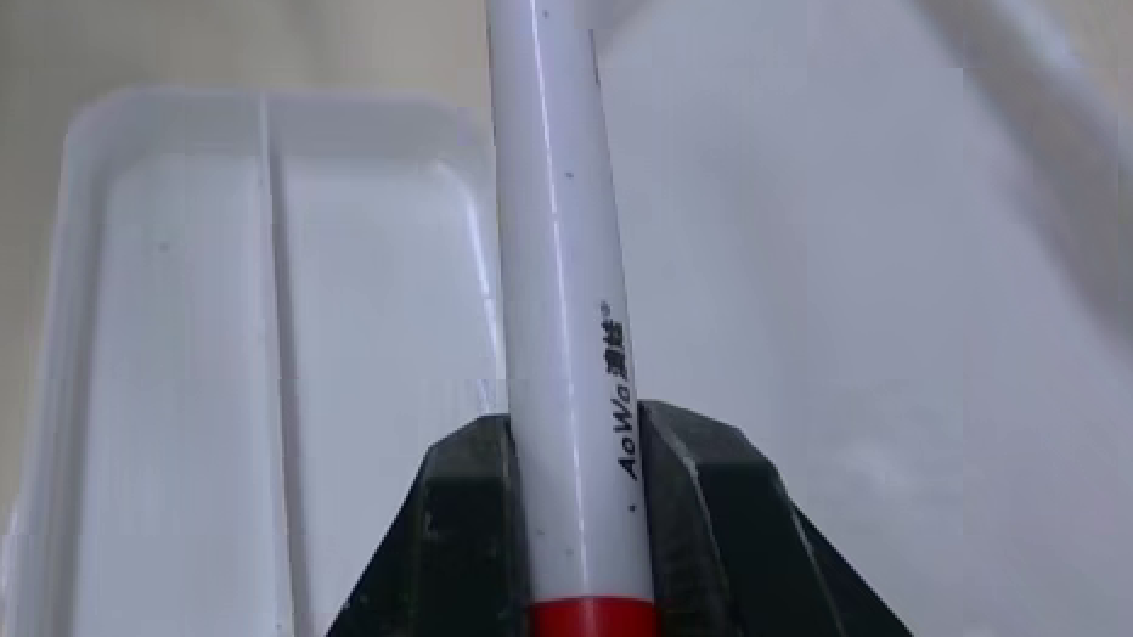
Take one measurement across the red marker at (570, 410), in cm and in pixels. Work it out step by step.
Actual span ≈ 1.2 cm
Edges: (512, 415), (635, 406)
Span in pixels = √((635 - 512)² + (415 - 406)²) = 123 px
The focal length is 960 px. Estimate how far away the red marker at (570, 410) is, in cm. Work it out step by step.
Depth = focal length × actual span / span in pixels = 960 × 1.2 / 123 = 9.4 cm
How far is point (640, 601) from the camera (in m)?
0.080
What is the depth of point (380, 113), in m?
0.228
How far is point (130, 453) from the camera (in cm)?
16.6
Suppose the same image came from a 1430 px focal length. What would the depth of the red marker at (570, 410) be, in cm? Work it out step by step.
Depth = focal length × actual span / span in pixels = 1430 × 1.2 / 123 = 14.0 cm
